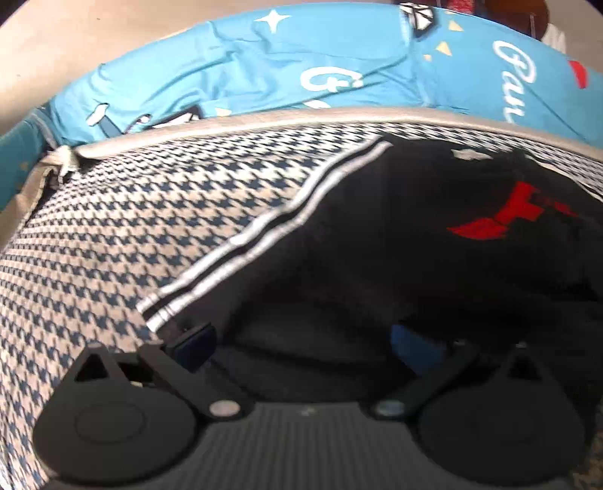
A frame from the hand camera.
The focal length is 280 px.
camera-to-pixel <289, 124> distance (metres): 0.335
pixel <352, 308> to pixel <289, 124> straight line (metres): 0.273
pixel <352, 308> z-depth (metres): 0.161
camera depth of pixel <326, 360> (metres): 0.144
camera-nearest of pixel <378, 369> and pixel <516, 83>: pixel <378, 369>
